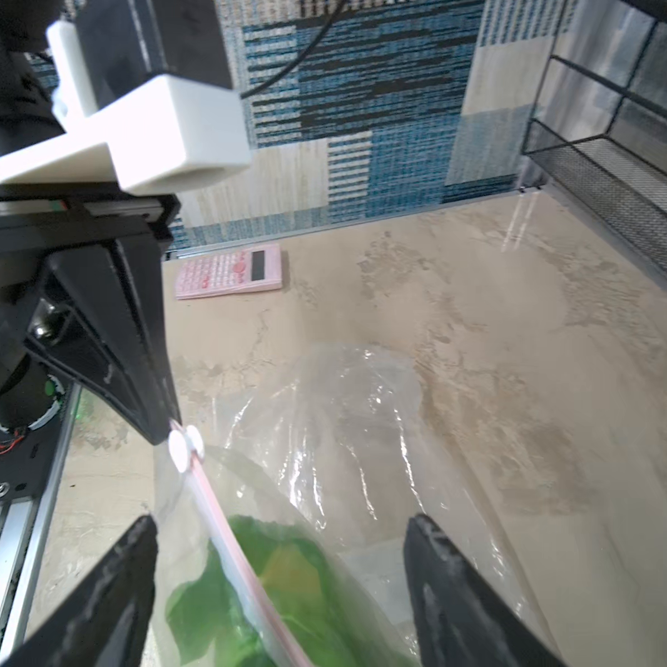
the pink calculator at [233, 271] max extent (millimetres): 157
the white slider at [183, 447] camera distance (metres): 0.153
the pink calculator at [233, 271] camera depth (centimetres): 53.5
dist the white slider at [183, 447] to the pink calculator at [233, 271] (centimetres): 40.3
